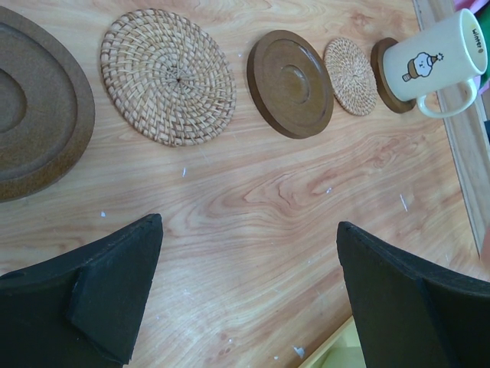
How far should the end effector advance along its axis to be level with the tan woven round coaster at pixel (169,80)?
About 0.121 m
Should the hand be moved left or right to match up with the tan woven round coaster at pixel (169,80)?
Left
How far from the tips of my gripper is the dark brown coaster at pixel (289,84)?
About 0.196 m
